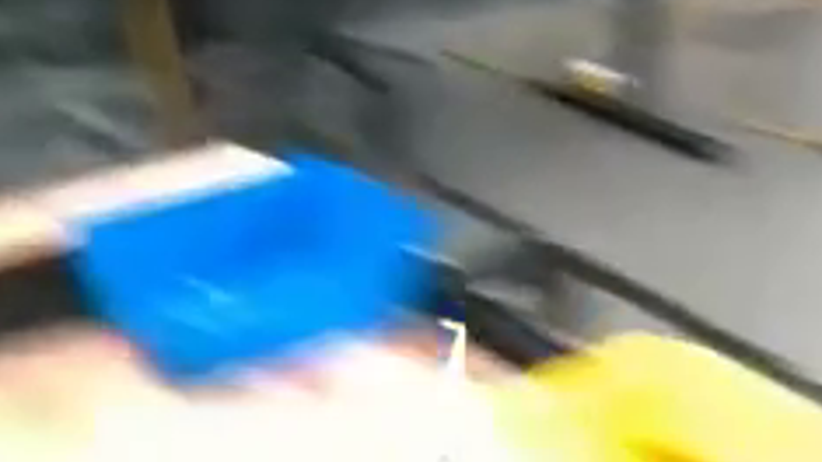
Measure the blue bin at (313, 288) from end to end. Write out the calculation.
Real span ≈ 17.2 cm
Edges: (103, 316), (430, 214)
Span in the image = √((430 - 103)² + (316 - 214)²) = 343 px
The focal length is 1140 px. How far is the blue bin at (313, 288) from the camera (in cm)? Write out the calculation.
Distance from the camera = focal length · real span / span in the image = 1140 · 17.2 / 343 = 57.2 cm
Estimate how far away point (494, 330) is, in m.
0.553
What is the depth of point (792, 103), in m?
3.145
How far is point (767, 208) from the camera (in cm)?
261.1
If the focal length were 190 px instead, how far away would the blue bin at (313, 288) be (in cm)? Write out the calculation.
Distance from the camera = focal length · real span / span in the image = 190 · 17.2 / 343 = 9.5 cm
